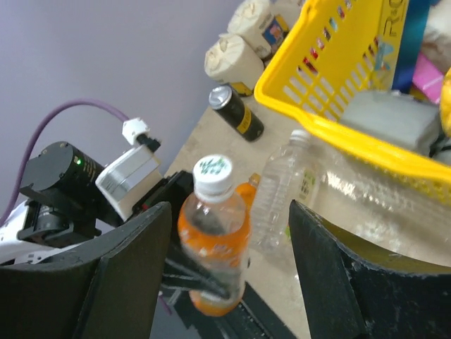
Starting at the bottle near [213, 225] in the picture, would you move down or up to reach the white ribbed cap near [212, 172]?
1. up
2. down
1
Would the gripper fingertips overshoot the bottle given a forward move of 2 centimeters?
1. Yes
2. No
2
Which side of the gripper jaws is the white ribbed cap near [212, 172] on in the image, right or left?
1. left
2. right
1
How should the gripper move laterally to back off from the bottle: to the right or to the left?
1. left
2. right
2
